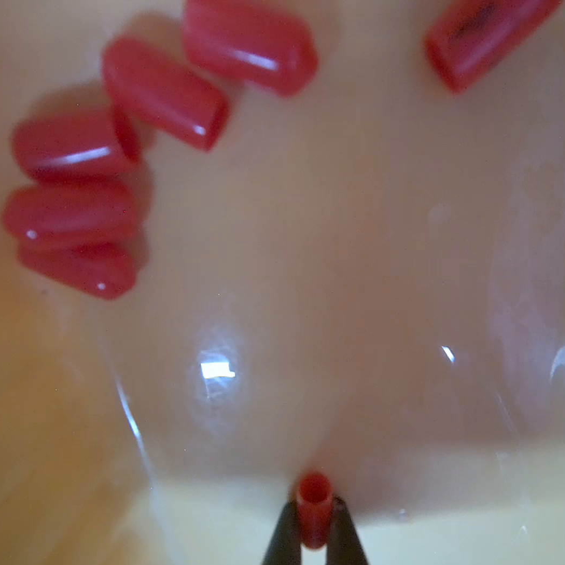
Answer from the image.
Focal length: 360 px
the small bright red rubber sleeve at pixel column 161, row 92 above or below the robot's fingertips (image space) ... above
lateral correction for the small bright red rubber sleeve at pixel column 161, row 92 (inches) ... left 0.9
